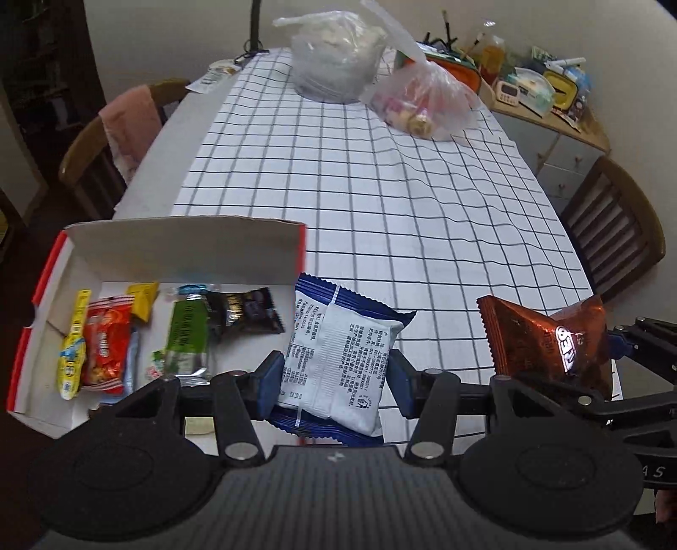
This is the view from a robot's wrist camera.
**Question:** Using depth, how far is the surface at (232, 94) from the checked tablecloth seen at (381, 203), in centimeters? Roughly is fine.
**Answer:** approx. 44 centimeters

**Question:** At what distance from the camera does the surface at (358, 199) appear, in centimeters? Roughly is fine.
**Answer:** approx. 45 centimeters

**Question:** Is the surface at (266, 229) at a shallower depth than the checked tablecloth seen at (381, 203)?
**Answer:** yes

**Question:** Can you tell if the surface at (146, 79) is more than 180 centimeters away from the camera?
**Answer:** no

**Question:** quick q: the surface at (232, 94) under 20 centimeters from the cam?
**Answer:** no

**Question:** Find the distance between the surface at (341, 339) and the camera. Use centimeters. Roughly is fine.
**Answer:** approx. 14 centimeters

